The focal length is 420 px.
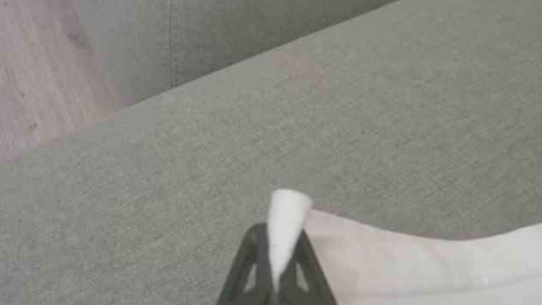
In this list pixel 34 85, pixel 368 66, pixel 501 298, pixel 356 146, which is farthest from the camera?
pixel 34 85

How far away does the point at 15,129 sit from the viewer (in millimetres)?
659

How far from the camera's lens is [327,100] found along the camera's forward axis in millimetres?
204

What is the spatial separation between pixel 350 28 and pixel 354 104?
0.069 m

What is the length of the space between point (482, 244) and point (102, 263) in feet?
0.458

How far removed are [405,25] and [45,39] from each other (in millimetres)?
715

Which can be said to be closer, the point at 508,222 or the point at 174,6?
the point at 508,222

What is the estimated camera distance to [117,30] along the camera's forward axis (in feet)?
1.198

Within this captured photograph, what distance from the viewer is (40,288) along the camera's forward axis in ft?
0.490

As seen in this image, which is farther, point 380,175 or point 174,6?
point 174,6

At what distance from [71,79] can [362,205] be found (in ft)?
2.213

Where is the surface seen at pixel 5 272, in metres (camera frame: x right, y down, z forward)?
(-0.101, 0.045, 0.155)

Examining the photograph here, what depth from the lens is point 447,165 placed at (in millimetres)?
174

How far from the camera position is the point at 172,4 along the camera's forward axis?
329mm

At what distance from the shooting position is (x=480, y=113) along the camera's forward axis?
190 millimetres

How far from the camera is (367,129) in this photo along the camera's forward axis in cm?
18.9

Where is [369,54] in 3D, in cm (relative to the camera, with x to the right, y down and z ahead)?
(5.2, -5.1, 22.7)

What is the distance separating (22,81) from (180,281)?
2.291 feet

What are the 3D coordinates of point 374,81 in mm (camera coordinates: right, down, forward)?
(50, -34, 211)

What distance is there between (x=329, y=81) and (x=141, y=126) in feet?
0.308

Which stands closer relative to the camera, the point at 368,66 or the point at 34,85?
the point at 368,66

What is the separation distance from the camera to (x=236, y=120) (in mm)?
199

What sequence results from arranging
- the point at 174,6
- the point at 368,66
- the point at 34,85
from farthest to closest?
1. the point at 34,85
2. the point at 174,6
3. the point at 368,66
